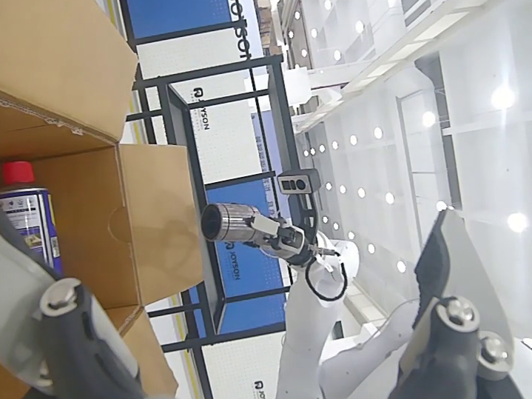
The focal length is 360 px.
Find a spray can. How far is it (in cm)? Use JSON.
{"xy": [27, 205], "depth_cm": 41.7}
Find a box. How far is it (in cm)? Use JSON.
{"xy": [30, 75], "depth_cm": 26.7}
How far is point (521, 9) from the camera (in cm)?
396.6
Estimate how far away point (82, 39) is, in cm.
33.1
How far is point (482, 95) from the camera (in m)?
4.446
